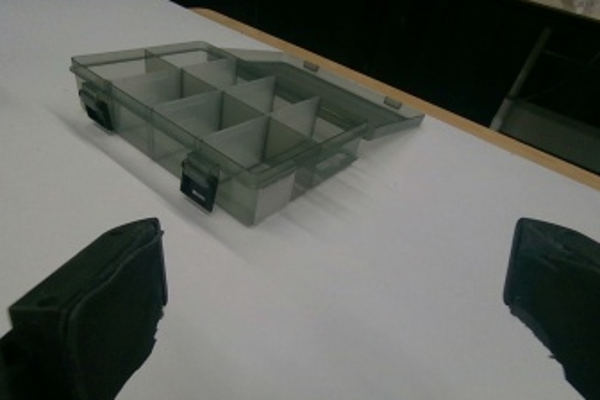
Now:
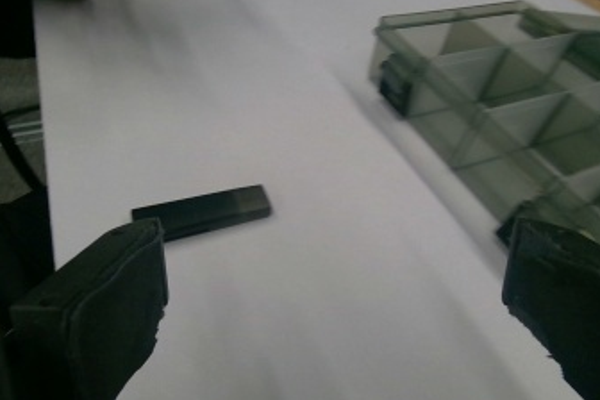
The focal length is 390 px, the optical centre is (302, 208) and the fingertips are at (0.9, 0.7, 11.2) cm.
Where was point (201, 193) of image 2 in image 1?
out of view
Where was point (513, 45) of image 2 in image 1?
[184, 67]
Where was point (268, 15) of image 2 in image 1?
out of view
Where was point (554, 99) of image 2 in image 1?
[212, 96]
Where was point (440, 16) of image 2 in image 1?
[132, 55]
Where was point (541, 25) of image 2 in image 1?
[218, 56]
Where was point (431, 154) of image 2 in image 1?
[138, 154]
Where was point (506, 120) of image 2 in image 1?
[175, 114]
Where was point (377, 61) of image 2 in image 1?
[78, 92]
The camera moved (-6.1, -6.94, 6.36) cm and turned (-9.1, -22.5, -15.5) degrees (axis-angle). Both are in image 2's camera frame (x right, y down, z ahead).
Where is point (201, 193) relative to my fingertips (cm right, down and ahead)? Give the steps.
Same point in image 1: out of view, so can't triangulate
Estimated depth ~ 19.3 cm
Right of the camera = (x - centre x) * depth / focal length = (201 - 302) * 19.3 / 390 = -5.0 cm
Down from the camera = (y - centre y) * depth / focal length = (193 - 208) * 19.3 / 390 = -0.7 cm
From the fingertips = (right, down, depth) - fingertips = (-5.0, -0.7, 19.3) - (0.9, 0.7, 11.2) = (-5.9, -1.4, 8.1) cm
Would closing now pinch that exact spot? no
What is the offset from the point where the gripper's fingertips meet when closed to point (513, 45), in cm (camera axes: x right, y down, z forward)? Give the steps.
Same point in image 1: (184, 67)
Lens distortion: small
Corrected for the turn = (184, 67) rotated by (9.1, 22.5, 15.5) degrees = (389, -11)
Shift in x = 389 - 513 = -124 px
Pixels from centre = 389 - 302 = 87 px
Depth = (focal length * move right - pixels from centre * move ahead) / shift = (390 * (-6.1) - 87 * 6.36) / (-124) = (-2379 - 553.32) / (-124) = -2932.32 / (-124) = 23.6 cm
Right of the camera ~ 12.9 cm
Down from the camera ~ -10.0 cm
From the fingertips = (right, down, depth) - fingertips = (12.9, -10.0, 23.6) - (0.9, 0.7, 11.2) = (12.0, -10.7, 12.4) cm
Would closing now pinch that exact spot? no
